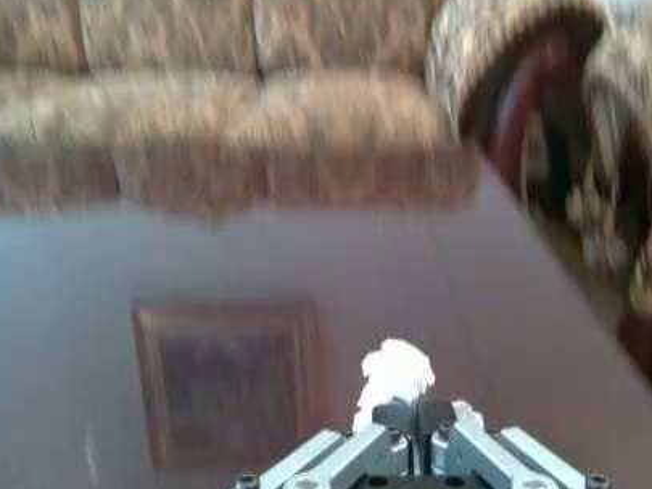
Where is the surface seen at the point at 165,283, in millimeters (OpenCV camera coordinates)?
(-144, 27, 488)

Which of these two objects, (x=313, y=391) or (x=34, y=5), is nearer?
(x=313, y=391)

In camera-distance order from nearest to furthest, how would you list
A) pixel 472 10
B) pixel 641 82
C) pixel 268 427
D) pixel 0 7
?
pixel 268 427 < pixel 641 82 < pixel 472 10 < pixel 0 7

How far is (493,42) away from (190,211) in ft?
2.378

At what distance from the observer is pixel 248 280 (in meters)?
0.485

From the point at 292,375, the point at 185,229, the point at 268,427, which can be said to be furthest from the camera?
the point at 185,229

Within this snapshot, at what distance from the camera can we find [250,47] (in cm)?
166.5

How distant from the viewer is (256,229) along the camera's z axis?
0.588 m

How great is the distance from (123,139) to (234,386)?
88.9cm

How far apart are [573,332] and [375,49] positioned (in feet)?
4.364

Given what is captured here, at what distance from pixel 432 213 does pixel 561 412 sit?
307 millimetres

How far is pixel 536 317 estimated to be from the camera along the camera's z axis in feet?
1.328

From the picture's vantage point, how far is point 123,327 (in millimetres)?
429

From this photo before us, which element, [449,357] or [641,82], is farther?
[641,82]

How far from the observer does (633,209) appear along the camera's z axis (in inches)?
40.58

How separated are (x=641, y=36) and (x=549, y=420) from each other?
2.606 ft

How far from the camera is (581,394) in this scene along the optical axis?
0.327m

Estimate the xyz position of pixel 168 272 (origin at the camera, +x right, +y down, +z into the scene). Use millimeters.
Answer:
(-146, 20, 505)

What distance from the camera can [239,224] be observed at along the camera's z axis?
1.976 feet

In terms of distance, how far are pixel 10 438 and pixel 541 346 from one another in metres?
0.350

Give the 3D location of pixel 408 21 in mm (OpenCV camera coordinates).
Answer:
(254, -517, 1602)

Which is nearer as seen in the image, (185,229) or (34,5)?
(185,229)

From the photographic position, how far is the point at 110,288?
485 mm
